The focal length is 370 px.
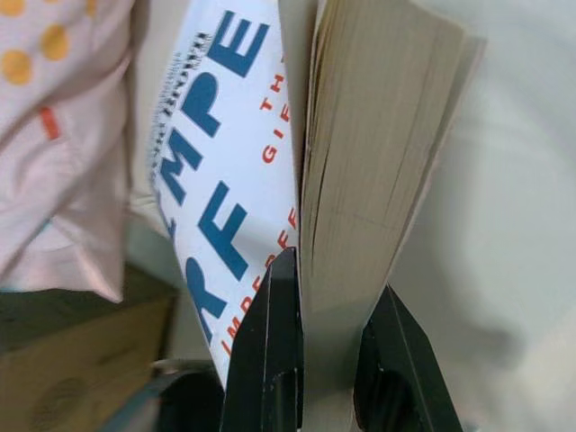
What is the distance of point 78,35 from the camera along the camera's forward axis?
7.91 inches

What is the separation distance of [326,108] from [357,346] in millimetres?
49

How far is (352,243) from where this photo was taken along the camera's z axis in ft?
0.223

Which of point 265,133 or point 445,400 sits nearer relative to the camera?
point 445,400

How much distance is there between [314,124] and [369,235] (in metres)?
0.023

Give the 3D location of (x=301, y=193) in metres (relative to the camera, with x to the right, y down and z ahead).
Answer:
(0.003, -0.003, 0.068)

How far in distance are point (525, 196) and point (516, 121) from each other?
0.083 ft

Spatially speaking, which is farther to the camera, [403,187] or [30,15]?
[30,15]

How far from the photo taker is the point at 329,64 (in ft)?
0.205

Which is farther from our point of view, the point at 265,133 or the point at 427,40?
the point at 265,133

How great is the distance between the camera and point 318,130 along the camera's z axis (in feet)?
0.210

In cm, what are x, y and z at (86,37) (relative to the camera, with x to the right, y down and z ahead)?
(-11.4, -10.0, 20.6)

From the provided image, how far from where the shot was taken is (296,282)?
81mm

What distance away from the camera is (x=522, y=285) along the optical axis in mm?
120

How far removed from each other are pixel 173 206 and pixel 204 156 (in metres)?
0.033

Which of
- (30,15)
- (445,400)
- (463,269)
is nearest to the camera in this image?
(445,400)

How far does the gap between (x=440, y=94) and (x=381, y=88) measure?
0.013m

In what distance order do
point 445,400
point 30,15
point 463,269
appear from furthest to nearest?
point 30,15
point 463,269
point 445,400

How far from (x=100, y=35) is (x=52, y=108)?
0.052m

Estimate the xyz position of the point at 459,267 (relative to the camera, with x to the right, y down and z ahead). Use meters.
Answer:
(0.061, 0.020, 0.129)

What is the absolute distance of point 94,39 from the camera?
0.209 m

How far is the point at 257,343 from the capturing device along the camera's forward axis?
0.068 metres

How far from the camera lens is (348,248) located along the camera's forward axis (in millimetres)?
68
